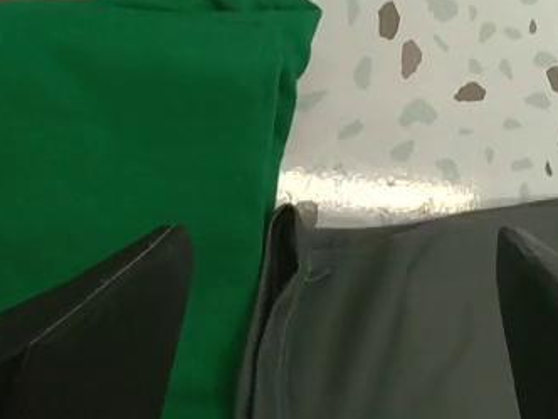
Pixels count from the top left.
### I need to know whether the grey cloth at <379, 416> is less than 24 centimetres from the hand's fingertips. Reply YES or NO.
YES.

